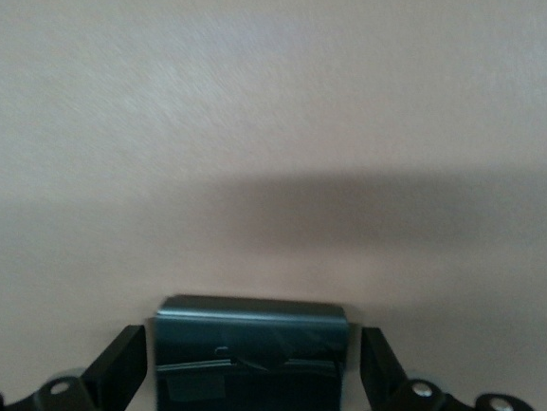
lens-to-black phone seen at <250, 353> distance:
133 millimeters
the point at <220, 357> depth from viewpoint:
133 millimeters
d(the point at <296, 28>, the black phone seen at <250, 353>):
120 millimeters
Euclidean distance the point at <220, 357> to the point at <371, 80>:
116 millimeters
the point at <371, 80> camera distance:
135 millimeters
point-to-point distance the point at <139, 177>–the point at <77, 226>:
33 millimeters
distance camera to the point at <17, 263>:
152 millimeters
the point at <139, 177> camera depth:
145 millimeters
